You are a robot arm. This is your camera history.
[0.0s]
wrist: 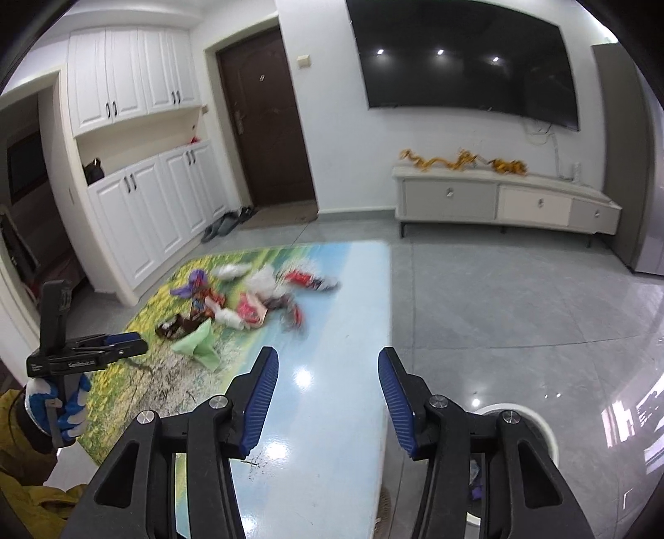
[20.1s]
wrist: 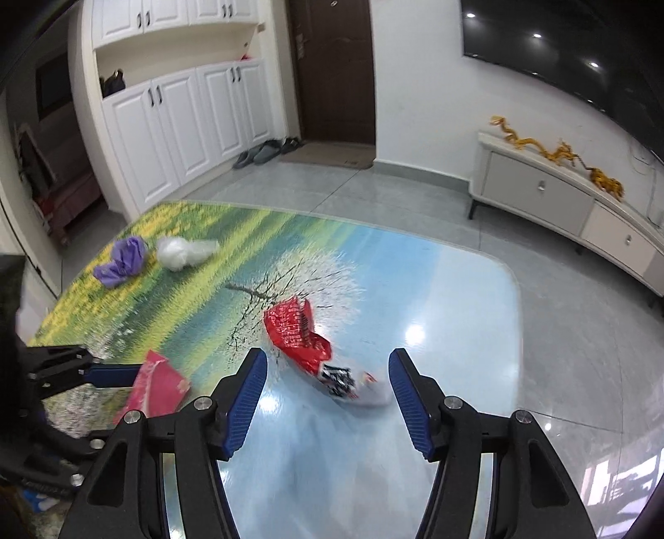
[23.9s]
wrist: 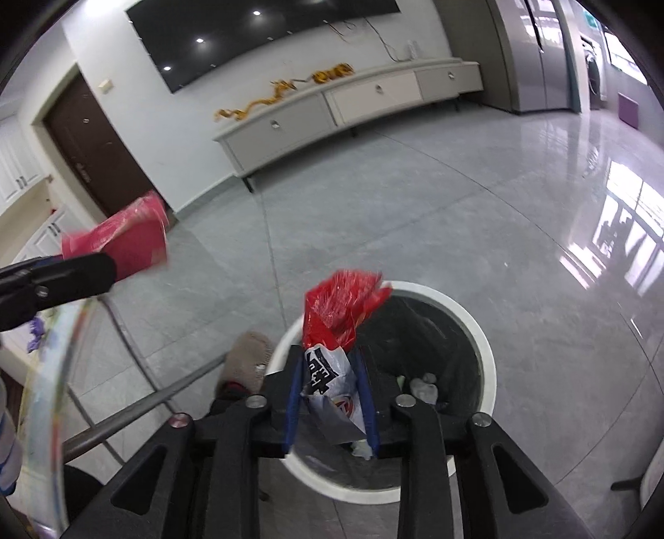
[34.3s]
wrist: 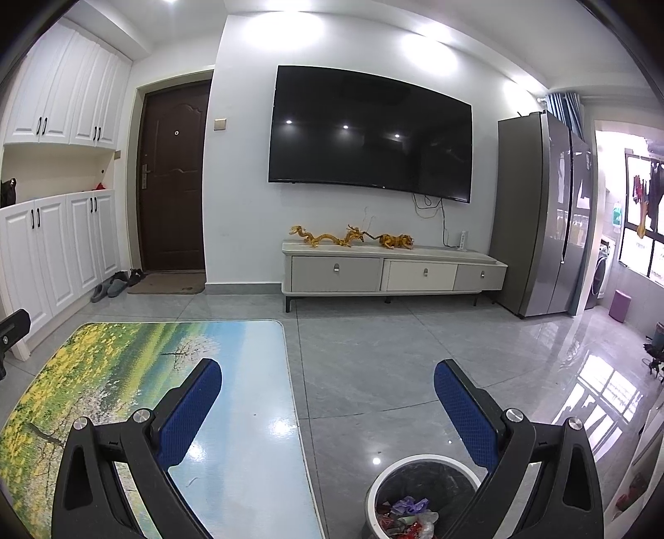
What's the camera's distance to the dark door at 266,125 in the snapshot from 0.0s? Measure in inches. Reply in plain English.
The dark door at 266,125 in the snapshot from 0.0s is at a depth of 82.4 in.

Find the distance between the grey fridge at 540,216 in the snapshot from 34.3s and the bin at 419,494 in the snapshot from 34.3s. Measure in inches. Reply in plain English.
Measured point to point, the grey fridge at 540,216 in the snapshot from 34.3s and the bin at 419,494 in the snapshot from 34.3s are 79.3 in apart.

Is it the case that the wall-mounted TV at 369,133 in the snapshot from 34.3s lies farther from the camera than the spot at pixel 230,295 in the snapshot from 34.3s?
no

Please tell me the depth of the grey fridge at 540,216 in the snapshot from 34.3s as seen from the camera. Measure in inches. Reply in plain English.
Looking through the camera, the grey fridge at 540,216 in the snapshot from 34.3s is about 55.2 in away.

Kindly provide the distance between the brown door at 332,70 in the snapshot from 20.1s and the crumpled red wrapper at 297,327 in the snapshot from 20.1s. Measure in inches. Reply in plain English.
The brown door at 332,70 in the snapshot from 20.1s and the crumpled red wrapper at 297,327 in the snapshot from 20.1s sit about 91.1 in from each other.

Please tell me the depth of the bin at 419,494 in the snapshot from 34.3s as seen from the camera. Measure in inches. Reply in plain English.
Seen from the camera, the bin at 419,494 in the snapshot from 34.3s lies at a depth of 17.4 in.

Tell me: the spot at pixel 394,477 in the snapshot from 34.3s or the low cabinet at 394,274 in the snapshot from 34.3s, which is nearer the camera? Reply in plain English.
Comparing the spot at pixel 394,477 in the snapshot from 34.3s with the low cabinet at 394,274 in the snapshot from 34.3s, the nearer to the camera is the spot at pixel 394,477 in the snapshot from 34.3s.

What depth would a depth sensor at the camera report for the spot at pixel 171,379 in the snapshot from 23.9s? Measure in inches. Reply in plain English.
The spot at pixel 171,379 in the snapshot from 23.9s sits 27.6 in from the camera.

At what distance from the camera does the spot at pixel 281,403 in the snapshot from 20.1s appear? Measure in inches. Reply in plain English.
The estimated depth of the spot at pixel 281,403 in the snapshot from 20.1s from the camera is 5.7 in.

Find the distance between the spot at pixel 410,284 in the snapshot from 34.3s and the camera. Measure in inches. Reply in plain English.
Measured from the camera, the spot at pixel 410,284 in the snapshot from 34.3s is 67.7 in away.

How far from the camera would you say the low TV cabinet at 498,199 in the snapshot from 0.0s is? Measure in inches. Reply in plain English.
The distance between the lens and the low TV cabinet at 498,199 in the snapshot from 0.0s is 47.6 in.

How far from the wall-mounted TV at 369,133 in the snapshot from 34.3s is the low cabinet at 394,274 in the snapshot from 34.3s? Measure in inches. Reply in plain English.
The estimated distance from the wall-mounted TV at 369,133 in the snapshot from 34.3s to the low cabinet at 394,274 in the snapshot from 34.3s is 39.2 in.

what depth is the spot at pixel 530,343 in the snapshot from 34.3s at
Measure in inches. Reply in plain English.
Seen from the camera, the spot at pixel 530,343 in the snapshot from 34.3s lies at a depth of 52.4 in.

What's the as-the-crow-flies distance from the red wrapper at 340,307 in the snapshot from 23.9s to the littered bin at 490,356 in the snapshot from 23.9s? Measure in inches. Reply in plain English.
The distance separating the red wrapper at 340,307 in the snapshot from 23.9s and the littered bin at 490,356 in the snapshot from 23.9s is roughly 7.4 in.

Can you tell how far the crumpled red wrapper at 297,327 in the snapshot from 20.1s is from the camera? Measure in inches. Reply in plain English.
The distance from the camera to the crumpled red wrapper at 297,327 in the snapshot from 20.1s is 6.3 in.

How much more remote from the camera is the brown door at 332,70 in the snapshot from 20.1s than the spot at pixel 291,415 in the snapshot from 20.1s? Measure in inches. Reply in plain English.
Measured from the camera, the brown door at 332,70 in the snapshot from 20.1s sits behind the spot at pixel 291,415 in the snapshot from 20.1s by 55.5 in.

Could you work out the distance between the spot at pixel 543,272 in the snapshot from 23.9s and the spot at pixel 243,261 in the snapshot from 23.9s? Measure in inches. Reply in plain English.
Measured point to point, the spot at pixel 543,272 in the snapshot from 23.9s and the spot at pixel 243,261 in the snapshot from 23.9s are 39.4 in apart.

